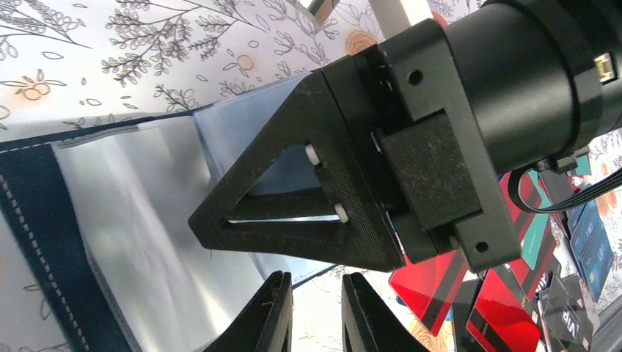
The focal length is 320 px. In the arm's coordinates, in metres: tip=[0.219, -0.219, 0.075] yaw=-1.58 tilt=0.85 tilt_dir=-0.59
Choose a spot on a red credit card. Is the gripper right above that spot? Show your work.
Red credit card: at (426, 282)
Spot straight below the gripper: (241, 276)
Gap right in the picture: about 0.129 m
Gap up in the picture: about -0.010 m
Picture right, in the arm's axes = (cos(yaw), sin(yaw)) = (cos(-1.58), sin(-1.58)) = (-0.009, -1.000)
Picture up, in the arm's axes = (-sin(yaw), cos(yaw)) = (1.000, -0.009)
Move = gap right * picture right + gap up * picture up = 0.129 * (-0.009, -1.000) + (-0.010) * (1.000, -0.009) = (-0.011, -0.129) m
New position = tip + move = (0.219, -0.219) + (-0.011, -0.129) = (0.208, -0.348) m
Length of the move = sqrt((-0.011)^2 + (-0.129)^2) = 0.129 m
Lined up (within 0.02 m)? 0.129 >= 0.02, so no
